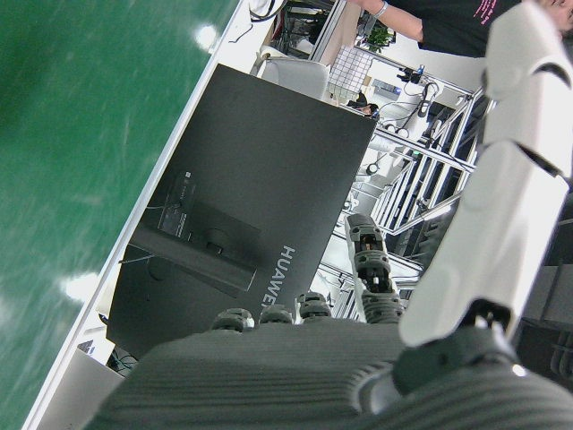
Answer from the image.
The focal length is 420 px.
nearer the camera, the spot at pixel x=503, y=57 or the spot at pixel x=186, y=290 ... the spot at pixel x=503, y=57
depth to the spot at pixel x=541, y=114 ... 7.5 centimeters
greater camera distance (the spot at pixel x=252, y=84, the spot at pixel x=374, y=378) ... the spot at pixel x=252, y=84
the spot at pixel x=221, y=126 z distance from camera ... 63.0 centimeters
the spot at pixel x=269, y=252 to the spot at pixel x=541, y=114 straight line ... 56.7 centimeters
sensor-to-spot at pixel x=269, y=252 distance ... 63.3 centimeters
